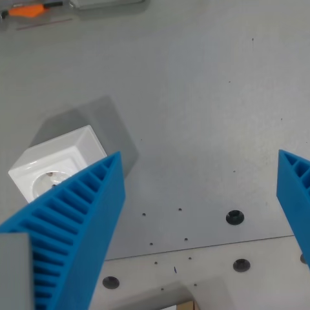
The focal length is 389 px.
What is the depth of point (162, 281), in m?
0.422
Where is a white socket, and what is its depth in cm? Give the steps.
Position in the image: (55, 163)
Endpoints: (15, 183), (96, 135)
Apparent size = √((96 - 15)² + (183 - 135)²) = 94 px
Physical size ≈ 7.5 cm
Distance from the camera = focal length × physical size / apparent size = 389 × 7.5 / 94 = 31.0 cm
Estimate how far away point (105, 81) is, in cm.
32.7
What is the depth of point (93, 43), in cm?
31.3
